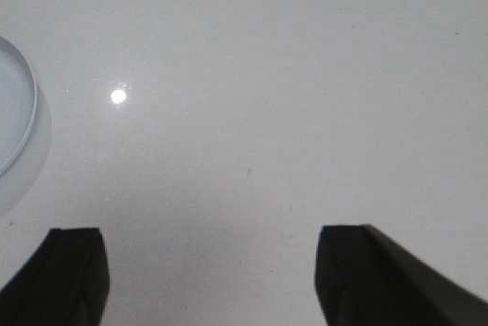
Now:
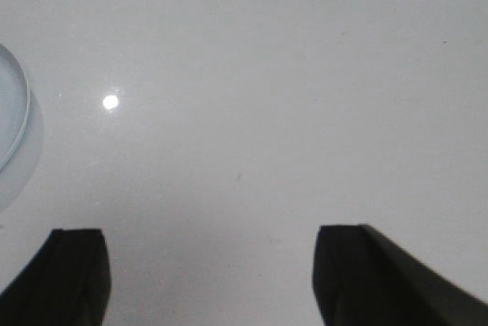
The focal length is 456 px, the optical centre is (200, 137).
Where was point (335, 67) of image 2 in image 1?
[343, 60]
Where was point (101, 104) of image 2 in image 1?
[109, 99]
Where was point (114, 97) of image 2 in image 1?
[122, 92]
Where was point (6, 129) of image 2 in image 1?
[13, 126]
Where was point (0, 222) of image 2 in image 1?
[9, 218]
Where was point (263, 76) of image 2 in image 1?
[270, 70]
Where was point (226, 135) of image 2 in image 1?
[234, 130]
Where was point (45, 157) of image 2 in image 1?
[54, 153]
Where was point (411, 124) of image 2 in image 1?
[421, 118]
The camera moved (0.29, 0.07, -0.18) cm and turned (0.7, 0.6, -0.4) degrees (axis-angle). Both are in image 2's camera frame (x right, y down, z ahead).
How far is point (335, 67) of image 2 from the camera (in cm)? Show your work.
Match in image 1: (343, 60)
Lens distortion: small
Corrected for the turn = (343, 60) rotated by (-0.7, -0.6, 0.4) degrees = (338, 67)
Shift in x = 338 - 335 = 3 px, too small to triangulate
Depth by eye ≈ 44.9 cm
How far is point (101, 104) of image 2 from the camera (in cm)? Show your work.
Match in image 1: (109, 99)
Lens distortion: small
Corrected for the turn = (109, 99) rotated by (-0.7, -0.6, 0.4) degrees = (104, 104)
Shift in x = 104 - 101 = 3 px, too small to triangulate
Depth by eye ≈ 43.0 cm
